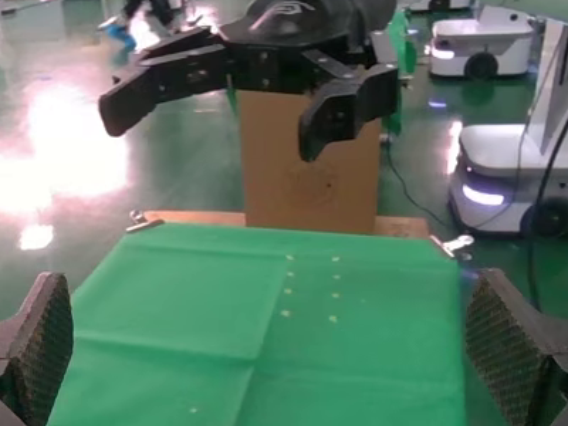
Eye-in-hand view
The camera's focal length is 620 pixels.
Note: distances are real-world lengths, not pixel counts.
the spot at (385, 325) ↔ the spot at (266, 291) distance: 0.196 m
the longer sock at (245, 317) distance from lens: not visible
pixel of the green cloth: (264, 365)
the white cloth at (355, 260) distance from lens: not in this picture
